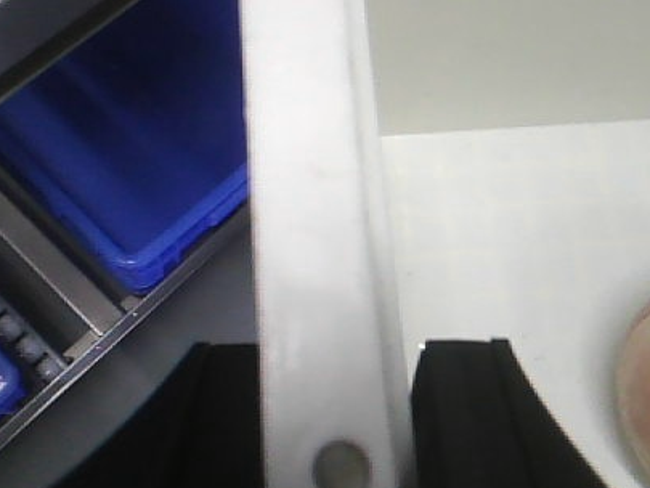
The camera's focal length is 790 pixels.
the surface at (42, 376) depth value ... 937 mm.
the surface at (612, 291) depth estimate ... 336 mm.
the surface at (58, 135) to the blue bins at pixel (130, 151) dist ... 81 mm.
nearest to cam (the surface at (562, 357)|the blue bins at pixel (130, 151)) ... The surface at (562, 357).
the surface at (58, 135) or the surface at (162, 448) in front ... The surface at (162, 448).
Distance (the surface at (612, 291), the surface at (177, 317)) ... 828 mm.
the surface at (177, 317) depth estimate ... 1095 mm.
